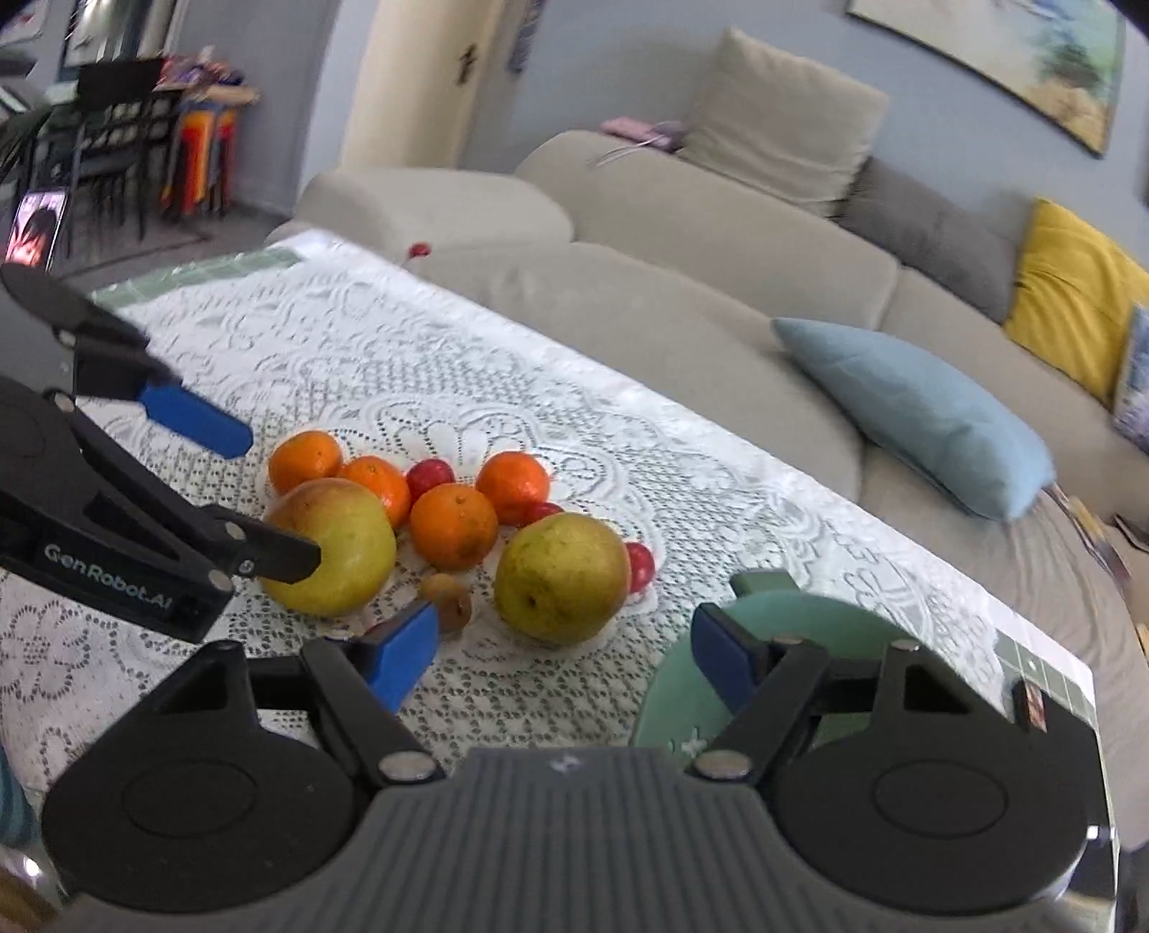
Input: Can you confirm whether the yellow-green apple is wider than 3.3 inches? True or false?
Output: false
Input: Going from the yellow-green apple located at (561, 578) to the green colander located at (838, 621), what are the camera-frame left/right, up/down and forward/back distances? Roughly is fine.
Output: right: 5 inches; down: 1 inch; back: 1 inch
